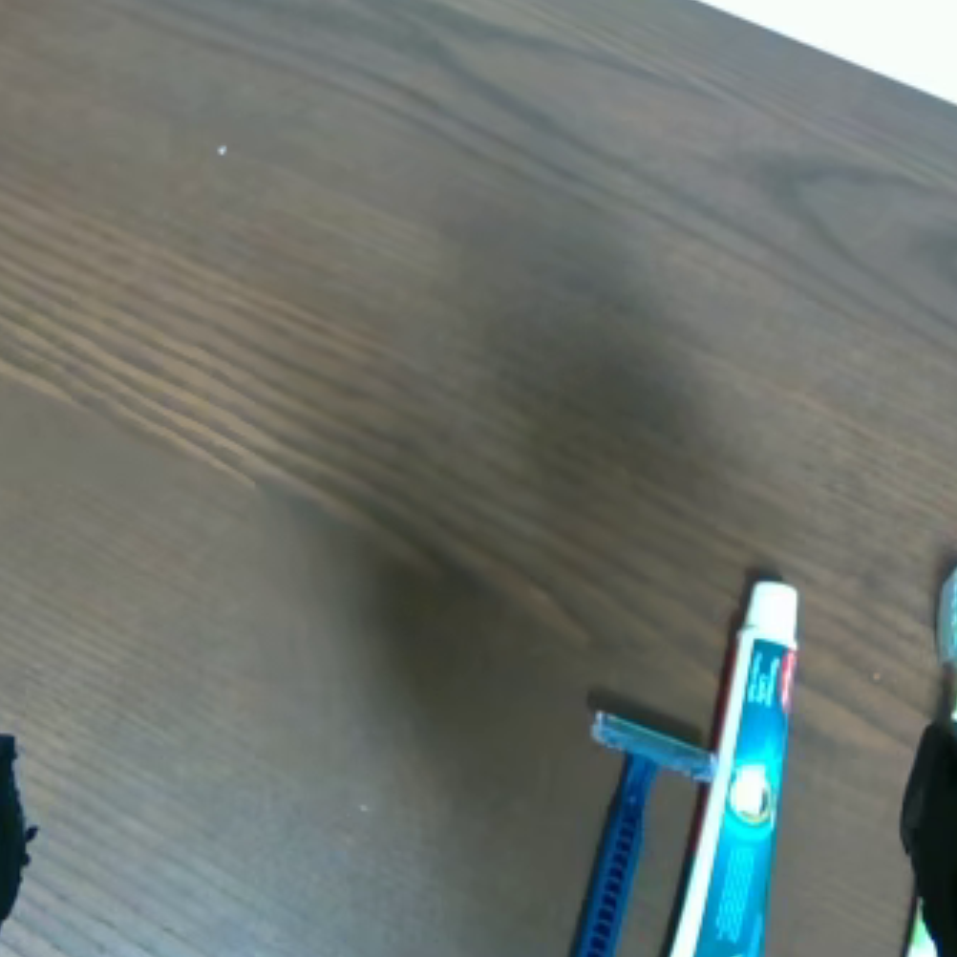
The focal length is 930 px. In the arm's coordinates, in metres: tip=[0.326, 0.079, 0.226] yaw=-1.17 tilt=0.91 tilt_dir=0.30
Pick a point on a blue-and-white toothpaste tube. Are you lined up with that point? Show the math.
Blue-and-white toothpaste tube: pixel (720, 921)
Going straight down, the gripper lands at: (349, 858)
Offset right in the picture ~ 0.120 m
Offset up in the picture ~ -0.018 m
Picture right, in the arm's axes = (cos(yaw), sin(yaw)) = (cos(-1.17), sin(-1.17)) = (0.390, -0.921)
Picture up, in the arm's axes = (-sin(yaw), cos(yaw)) = (0.921, 0.390)
Move = offset right * picture right + offset up * picture up = 0.120 * (0.390, -0.921) + (-0.018) * (0.921, 0.390) = (0.030, -0.118) m
New position = tip + move = (0.326, 0.079) + (0.030, -0.118) = (0.356, -0.039) m
Length of the move = sqrt(0.030**2 + (-0.118)**2) = 0.122 m
Lined up (within 0.02 m)? 0.122 >= 0.02, so no
